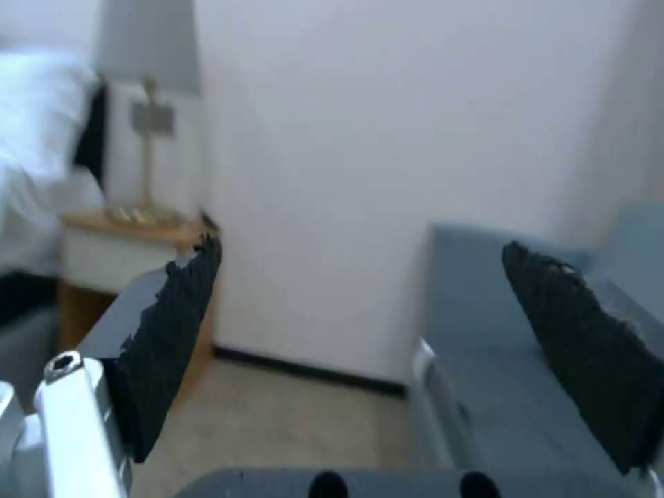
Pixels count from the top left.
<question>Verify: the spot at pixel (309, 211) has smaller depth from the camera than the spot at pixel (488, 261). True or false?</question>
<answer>False.</answer>
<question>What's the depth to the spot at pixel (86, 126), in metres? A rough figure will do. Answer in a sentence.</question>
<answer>The depth is 1.3 metres.</answer>
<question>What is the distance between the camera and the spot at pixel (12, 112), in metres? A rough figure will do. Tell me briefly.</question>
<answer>Around 1.1 metres.</answer>
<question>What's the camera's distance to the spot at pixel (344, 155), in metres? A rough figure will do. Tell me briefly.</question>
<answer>Maybe 1.3 metres.</answer>
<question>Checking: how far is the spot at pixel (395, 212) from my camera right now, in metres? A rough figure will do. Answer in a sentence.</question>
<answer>The camera is 1.3 metres from the spot at pixel (395, 212).</answer>
